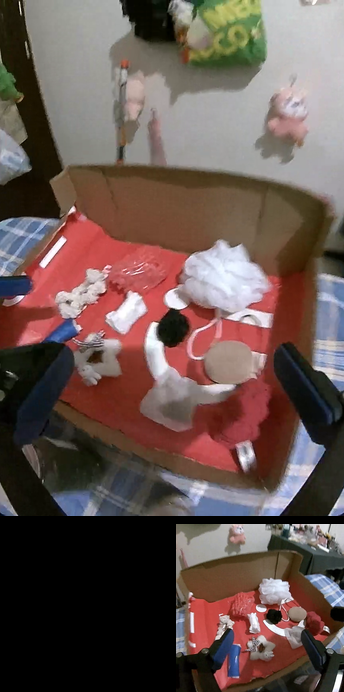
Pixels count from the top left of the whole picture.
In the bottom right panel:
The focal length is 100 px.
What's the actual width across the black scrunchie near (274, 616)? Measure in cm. 4.2 cm
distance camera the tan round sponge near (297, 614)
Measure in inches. 11.1 in
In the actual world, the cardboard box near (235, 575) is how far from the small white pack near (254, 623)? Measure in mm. 144 mm
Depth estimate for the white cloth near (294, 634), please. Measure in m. 0.242 m
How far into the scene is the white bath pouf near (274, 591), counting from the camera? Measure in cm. 27.2 cm
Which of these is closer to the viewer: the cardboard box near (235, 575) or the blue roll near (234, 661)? the blue roll
